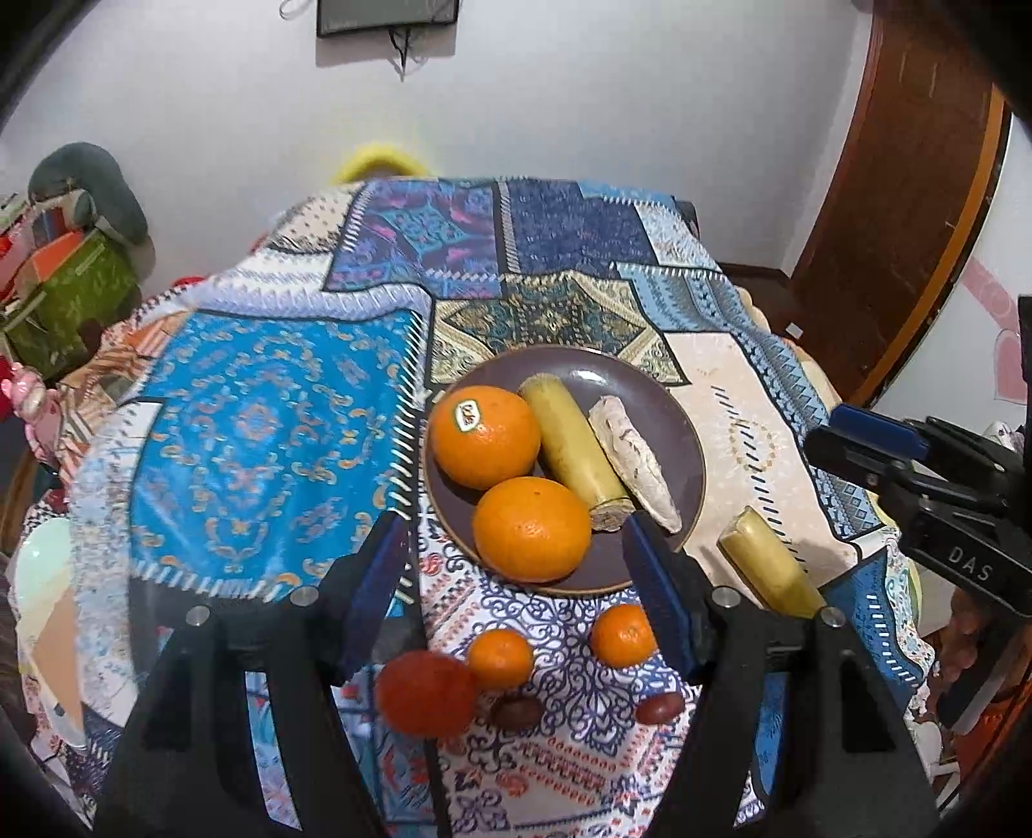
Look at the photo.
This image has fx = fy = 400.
The breadth of the orange near 532,528 is about 61 mm.
The z-distance from the camera to the orange near 532,528 is 189 mm.
